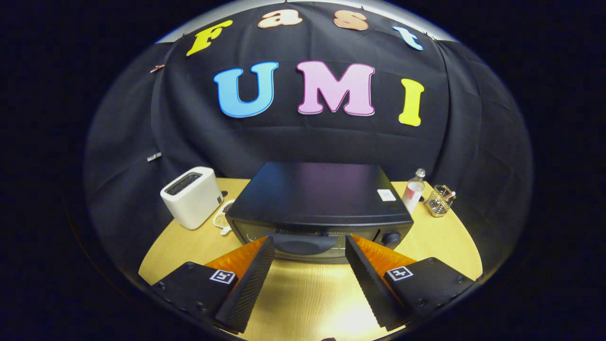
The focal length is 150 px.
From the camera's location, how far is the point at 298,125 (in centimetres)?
67.8

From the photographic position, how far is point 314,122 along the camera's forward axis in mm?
671

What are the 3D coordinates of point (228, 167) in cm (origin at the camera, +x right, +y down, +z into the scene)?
(-44.1, -5.6, 78.3)

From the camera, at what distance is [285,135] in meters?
0.703

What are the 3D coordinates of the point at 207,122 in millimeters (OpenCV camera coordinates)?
(-522, -320, 635)

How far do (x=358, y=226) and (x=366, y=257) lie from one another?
125 mm

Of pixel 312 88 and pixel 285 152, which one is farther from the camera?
pixel 285 152

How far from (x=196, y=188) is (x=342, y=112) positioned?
26.46 inches

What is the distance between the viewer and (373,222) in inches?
8.55

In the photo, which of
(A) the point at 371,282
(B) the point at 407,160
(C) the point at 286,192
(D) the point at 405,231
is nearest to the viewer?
(A) the point at 371,282

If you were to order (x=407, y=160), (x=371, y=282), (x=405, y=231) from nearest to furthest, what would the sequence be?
1. (x=371, y=282)
2. (x=405, y=231)
3. (x=407, y=160)

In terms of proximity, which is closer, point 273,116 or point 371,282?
point 371,282

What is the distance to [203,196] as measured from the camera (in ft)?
1.352

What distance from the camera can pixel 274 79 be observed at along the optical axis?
55.7cm

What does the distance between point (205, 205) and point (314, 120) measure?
0.598 metres

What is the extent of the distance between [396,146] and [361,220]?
0.687 m

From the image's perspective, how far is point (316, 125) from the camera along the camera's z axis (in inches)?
26.64

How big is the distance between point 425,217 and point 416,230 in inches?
3.26

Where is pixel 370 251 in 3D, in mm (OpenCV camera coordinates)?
(51, 70, 105)

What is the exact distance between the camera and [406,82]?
20.31 inches

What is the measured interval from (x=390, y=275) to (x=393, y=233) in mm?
194

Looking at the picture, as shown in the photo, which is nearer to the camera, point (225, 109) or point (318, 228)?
point (318, 228)

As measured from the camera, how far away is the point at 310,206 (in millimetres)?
259
